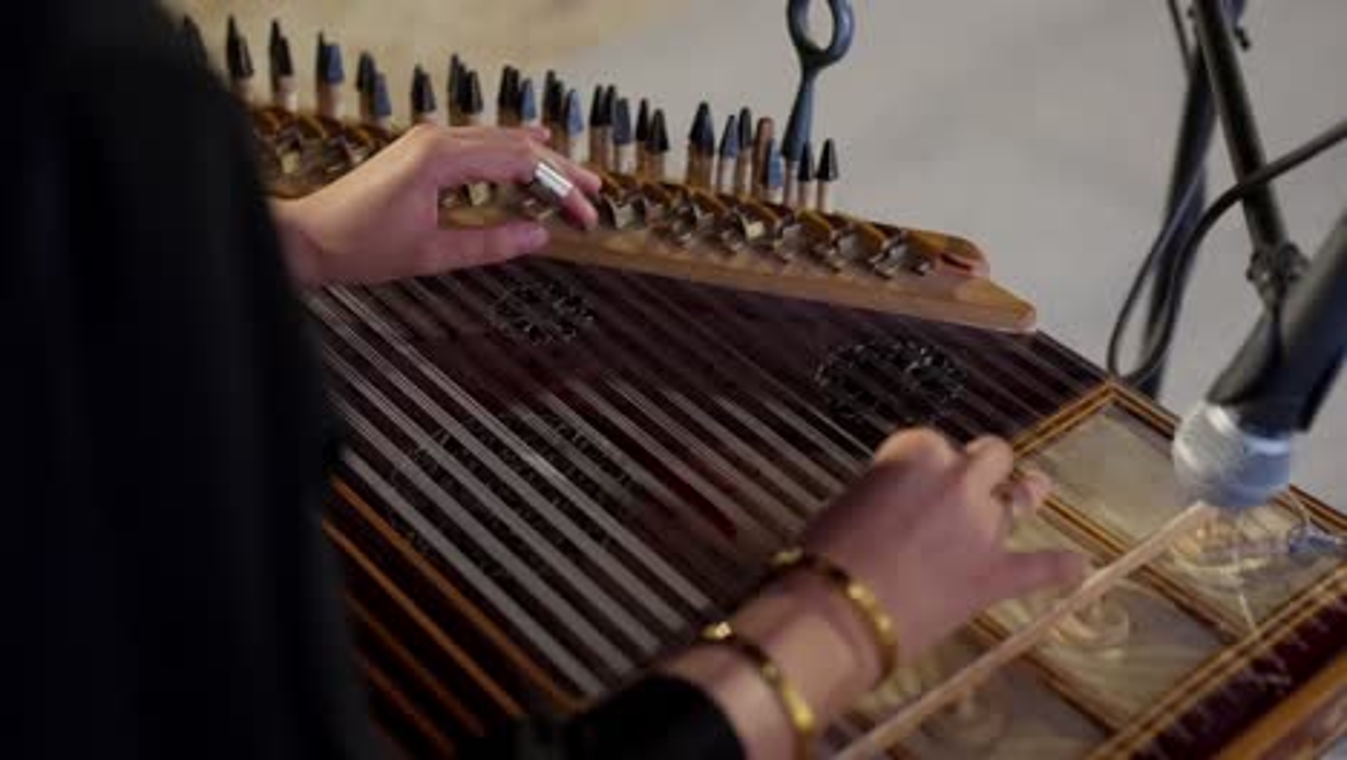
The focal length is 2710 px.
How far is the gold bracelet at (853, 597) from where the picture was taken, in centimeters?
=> 118 centimeters
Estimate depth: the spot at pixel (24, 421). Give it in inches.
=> 36 inches
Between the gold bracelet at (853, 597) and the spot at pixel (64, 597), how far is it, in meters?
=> 0.38 meters
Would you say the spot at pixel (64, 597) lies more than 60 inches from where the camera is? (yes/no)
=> no
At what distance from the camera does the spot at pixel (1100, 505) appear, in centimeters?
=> 140 centimeters
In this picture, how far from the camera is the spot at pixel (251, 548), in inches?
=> 38 inches
